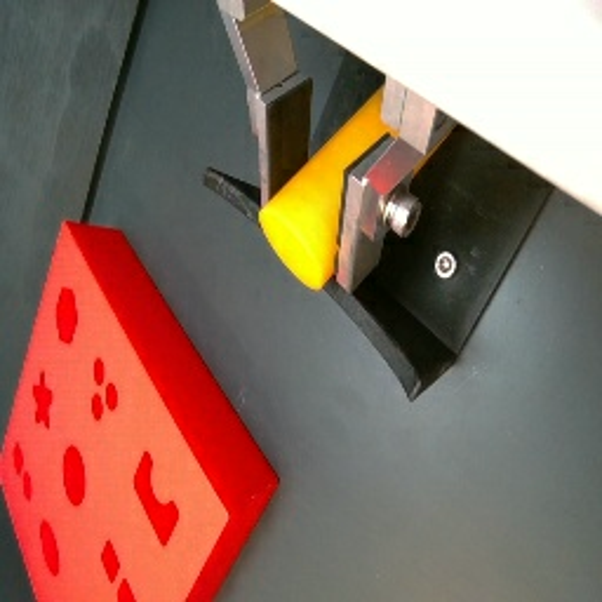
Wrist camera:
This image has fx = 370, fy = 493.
If I'm looking through this camera, how far away is point (130, 271)?

11.9 inches

Please verify whether the lens is less than 5 inches from point (36, 337). (Y/N)

N

For my depth test, please say which of point (436, 201) and point (109, 278) is the farther object.

point (109, 278)

Measure how far point (476, 509) and point (36, 337) are from each other.

13.9 inches

Determine whether point (546, 509) is positioned farther from the camera than point (182, 400). (Y/N)

N

Check: point (476, 509) nearer than 2.8 inches to camera? (Y/N)

N

